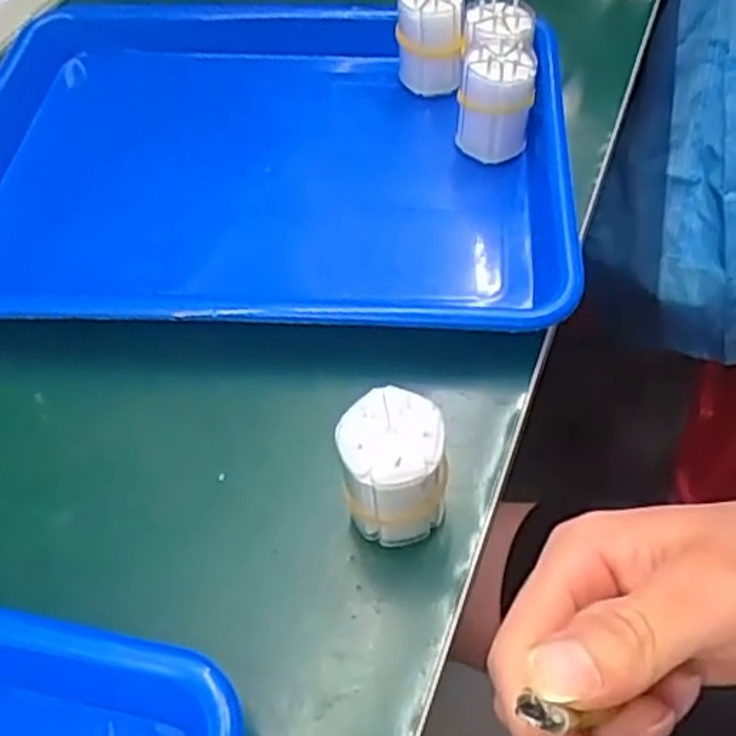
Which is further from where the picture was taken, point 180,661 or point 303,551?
point 303,551

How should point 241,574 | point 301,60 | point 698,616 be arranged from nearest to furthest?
point 698,616
point 241,574
point 301,60

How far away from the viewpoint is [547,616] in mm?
258

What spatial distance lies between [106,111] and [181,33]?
68 millimetres

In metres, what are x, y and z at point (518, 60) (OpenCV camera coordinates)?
(0.079, -0.161, 0.423)

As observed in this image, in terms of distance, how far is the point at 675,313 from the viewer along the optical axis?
0.76 meters

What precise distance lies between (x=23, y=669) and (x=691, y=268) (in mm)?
609

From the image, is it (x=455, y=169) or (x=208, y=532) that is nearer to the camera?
(x=208, y=532)

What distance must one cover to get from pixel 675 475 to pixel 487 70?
0.90 m

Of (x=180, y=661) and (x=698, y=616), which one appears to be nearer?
(x=698, y=616)

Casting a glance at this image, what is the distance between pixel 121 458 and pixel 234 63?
0.27 meters

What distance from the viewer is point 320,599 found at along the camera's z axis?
33.8 cm

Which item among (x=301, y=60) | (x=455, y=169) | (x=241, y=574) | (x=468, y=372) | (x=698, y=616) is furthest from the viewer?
(x=301, y=60)

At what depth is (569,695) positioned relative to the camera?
226 mm

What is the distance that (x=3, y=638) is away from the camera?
0.31 meters

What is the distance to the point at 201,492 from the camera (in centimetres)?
36.9

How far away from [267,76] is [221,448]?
26.4cm

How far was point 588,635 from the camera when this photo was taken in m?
0.23

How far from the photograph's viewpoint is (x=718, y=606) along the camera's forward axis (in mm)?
233

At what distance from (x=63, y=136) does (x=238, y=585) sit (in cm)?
31.9

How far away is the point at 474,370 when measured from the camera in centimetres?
39.9

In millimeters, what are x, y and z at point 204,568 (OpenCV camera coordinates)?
(-64, 79, 351)

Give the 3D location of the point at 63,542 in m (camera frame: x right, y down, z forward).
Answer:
(-0.124, 0.070, 0.363)
